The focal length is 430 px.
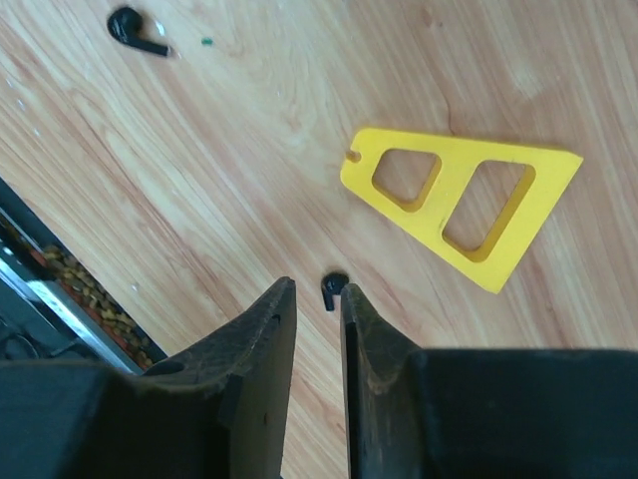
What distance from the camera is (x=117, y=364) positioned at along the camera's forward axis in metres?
0.32

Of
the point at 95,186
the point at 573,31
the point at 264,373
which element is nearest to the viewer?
the point at 264,373

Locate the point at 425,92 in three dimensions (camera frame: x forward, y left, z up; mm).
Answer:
(237, -60, 82)

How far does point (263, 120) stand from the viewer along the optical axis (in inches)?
9.71

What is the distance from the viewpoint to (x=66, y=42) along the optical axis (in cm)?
23.3

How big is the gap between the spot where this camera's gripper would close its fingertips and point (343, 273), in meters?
0.14

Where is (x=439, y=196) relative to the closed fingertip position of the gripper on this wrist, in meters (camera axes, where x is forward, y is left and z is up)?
(0.095, -0.070, 0.042)

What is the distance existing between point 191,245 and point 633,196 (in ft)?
0.92

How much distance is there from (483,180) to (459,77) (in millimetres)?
62

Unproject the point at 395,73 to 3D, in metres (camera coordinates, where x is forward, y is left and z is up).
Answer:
(0.233, -0.042, 0.091)

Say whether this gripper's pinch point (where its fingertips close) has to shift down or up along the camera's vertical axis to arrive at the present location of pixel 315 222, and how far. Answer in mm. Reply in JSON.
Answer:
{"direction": "up", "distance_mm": 28}

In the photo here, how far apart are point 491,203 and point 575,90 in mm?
77

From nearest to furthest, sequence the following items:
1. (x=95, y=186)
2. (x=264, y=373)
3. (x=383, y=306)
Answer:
(x=264, y=373), (x=95, y=186), (x=383, y=306)

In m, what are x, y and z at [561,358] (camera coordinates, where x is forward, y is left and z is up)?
(0.033, -0.019, -0.009)

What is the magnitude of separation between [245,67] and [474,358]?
0.23m

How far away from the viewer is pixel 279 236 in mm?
276

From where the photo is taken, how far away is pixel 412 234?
25.5 cm

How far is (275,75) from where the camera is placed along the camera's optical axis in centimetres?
23.6

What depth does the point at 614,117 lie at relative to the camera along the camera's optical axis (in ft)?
0.78

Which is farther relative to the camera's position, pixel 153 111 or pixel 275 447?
pixel 153 111

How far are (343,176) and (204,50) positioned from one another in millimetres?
101

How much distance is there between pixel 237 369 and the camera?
7.4cm

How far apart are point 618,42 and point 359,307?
223 millimetres

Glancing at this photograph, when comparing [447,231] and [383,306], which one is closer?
[447,231]

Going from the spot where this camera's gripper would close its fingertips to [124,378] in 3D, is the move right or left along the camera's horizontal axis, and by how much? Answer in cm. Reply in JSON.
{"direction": "left", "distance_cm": 1.6}

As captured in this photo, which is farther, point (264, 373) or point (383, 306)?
point (383, 306)

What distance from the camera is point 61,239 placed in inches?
11.12
